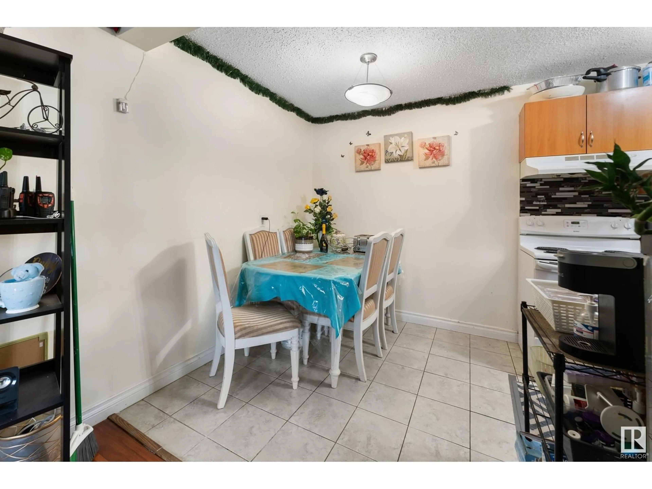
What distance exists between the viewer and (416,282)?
2936 mm

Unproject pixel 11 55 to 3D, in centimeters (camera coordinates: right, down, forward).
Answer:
(-121, -73, 101)

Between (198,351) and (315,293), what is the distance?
1.13 meters

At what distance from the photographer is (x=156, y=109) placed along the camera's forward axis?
174cm

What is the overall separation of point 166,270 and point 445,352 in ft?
7.70

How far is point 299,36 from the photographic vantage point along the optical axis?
71.7 inches

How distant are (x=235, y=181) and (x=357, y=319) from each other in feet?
5.18

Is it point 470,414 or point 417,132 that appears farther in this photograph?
point 417,132

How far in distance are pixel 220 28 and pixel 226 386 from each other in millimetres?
2347

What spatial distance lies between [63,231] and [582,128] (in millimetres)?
3374

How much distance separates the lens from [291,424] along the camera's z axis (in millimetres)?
1483

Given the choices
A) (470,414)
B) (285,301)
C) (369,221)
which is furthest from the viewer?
(369,221)

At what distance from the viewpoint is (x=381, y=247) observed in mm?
1871

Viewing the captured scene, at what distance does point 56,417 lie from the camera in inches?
44.6

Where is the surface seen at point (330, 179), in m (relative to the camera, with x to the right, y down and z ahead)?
(0.06, -0.85, 3.39)

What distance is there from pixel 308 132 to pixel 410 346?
2779 millimetres

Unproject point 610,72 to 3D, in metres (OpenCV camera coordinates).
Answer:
(2.13, -1.29, 1.96)

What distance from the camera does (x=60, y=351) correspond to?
1191mm

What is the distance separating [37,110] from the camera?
1.25 meters

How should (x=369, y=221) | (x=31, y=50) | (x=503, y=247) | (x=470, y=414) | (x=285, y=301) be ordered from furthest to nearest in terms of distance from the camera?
(x=369, y=221)
(x=503, y=247)
(x=285, y=301)
(x=470, y=414)
(x=31, y=50)

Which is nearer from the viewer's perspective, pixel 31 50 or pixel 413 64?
pixel 31 50

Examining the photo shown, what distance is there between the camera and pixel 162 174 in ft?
5.82

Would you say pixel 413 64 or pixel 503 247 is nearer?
pixel 413 64
